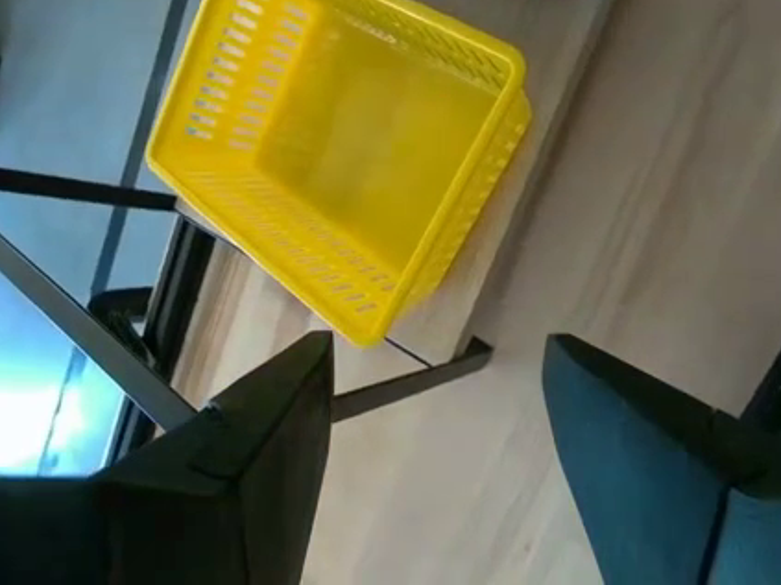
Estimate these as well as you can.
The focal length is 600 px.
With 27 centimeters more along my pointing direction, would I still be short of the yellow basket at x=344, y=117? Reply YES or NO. NO.
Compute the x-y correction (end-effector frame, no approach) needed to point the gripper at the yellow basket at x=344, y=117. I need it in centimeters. 3.6 centimeters left, then 2.1 centimeters up.
